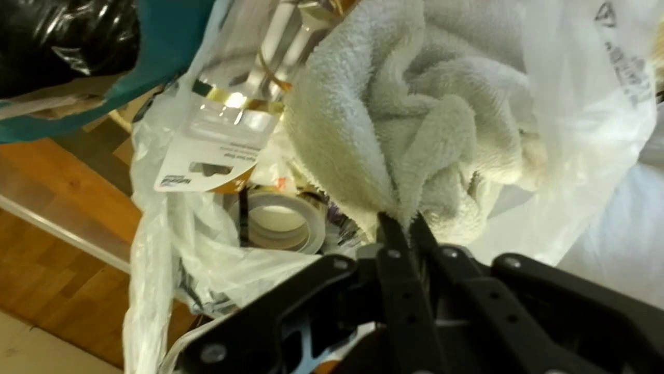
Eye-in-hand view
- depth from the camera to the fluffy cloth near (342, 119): 14.8cm.
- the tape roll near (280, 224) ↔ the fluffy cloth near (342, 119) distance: 17.5cm.
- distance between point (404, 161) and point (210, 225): 17.0cm.
